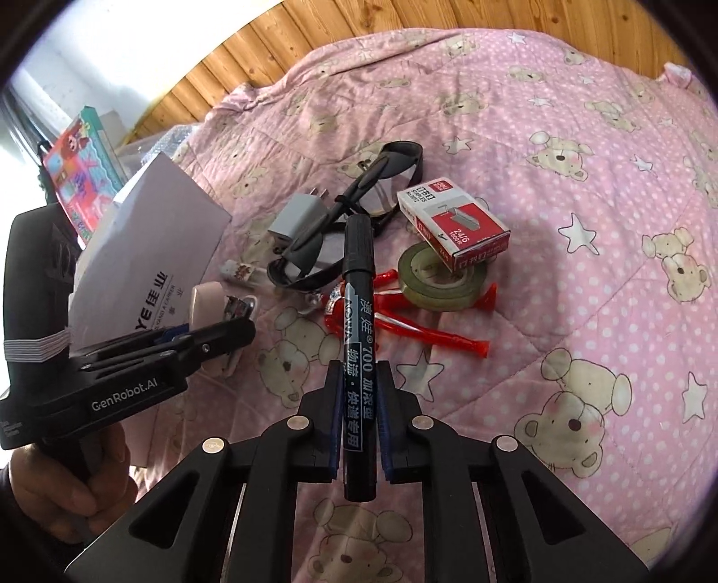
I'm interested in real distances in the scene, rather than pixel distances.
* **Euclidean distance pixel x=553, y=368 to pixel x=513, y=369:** 2.2 cm
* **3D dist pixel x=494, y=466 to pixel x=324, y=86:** 51.8 cm
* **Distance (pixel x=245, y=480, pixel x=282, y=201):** 25.0 cm
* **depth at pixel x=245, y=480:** 6.2 cm
